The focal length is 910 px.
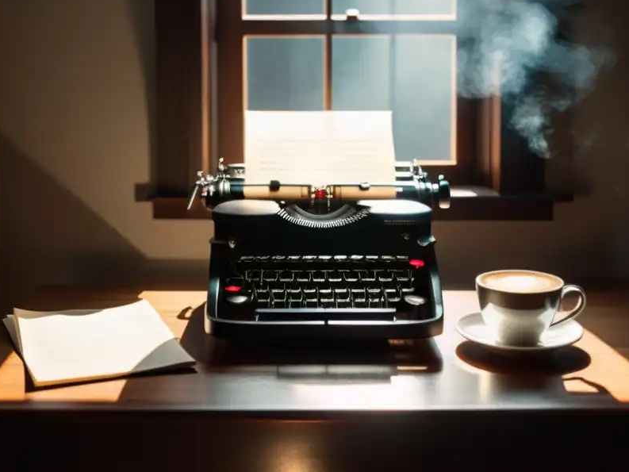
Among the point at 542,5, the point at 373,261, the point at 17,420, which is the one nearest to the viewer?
the point at 17,420

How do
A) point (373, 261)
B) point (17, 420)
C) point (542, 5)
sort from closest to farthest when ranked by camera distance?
point (17, 420)
point (373, 261)
point (542, 5)

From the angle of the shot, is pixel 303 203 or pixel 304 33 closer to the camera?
pixel 303 203

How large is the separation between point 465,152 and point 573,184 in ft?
0.86

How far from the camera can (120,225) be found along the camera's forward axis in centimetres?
201

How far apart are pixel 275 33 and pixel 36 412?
3.71 ft

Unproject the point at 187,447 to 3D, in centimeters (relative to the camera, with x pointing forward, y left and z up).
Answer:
(129, 18, -30)

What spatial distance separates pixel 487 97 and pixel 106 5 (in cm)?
86

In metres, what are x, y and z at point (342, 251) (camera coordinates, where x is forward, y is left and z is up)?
(1.62, -0.05, -0.03)

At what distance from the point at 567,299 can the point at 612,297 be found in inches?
4.1

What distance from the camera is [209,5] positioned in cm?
203

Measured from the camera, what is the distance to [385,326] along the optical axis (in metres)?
1.46

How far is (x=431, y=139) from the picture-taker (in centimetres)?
216

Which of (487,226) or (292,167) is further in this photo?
(487,226)

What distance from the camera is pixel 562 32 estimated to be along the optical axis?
192 centimetres

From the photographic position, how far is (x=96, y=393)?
130 cm

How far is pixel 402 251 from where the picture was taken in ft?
5.27

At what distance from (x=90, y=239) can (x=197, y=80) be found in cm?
42

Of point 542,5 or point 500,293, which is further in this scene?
point 542,5

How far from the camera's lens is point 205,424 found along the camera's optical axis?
129 cm

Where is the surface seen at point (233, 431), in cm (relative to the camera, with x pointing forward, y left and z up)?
(129, 11, -28)

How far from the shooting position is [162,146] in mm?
1966

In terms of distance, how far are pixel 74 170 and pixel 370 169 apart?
0.70 meters
